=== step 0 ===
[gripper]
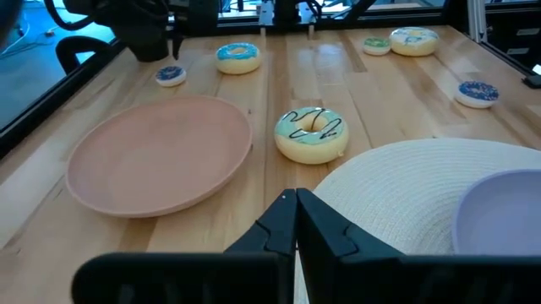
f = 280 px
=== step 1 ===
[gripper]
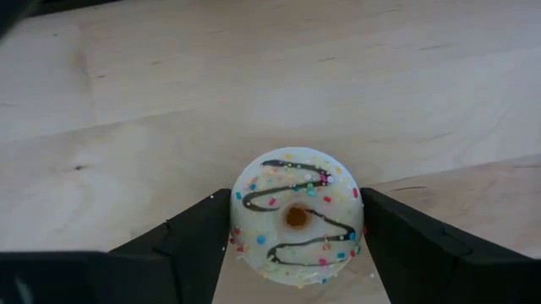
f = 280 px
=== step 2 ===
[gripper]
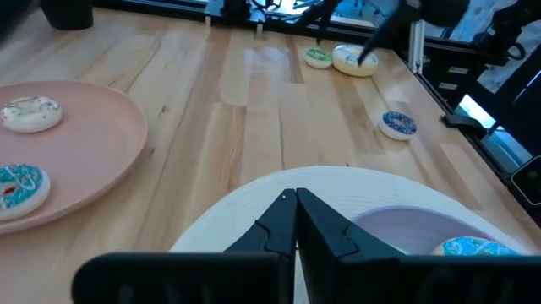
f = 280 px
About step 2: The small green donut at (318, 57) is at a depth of 49.6 cm.
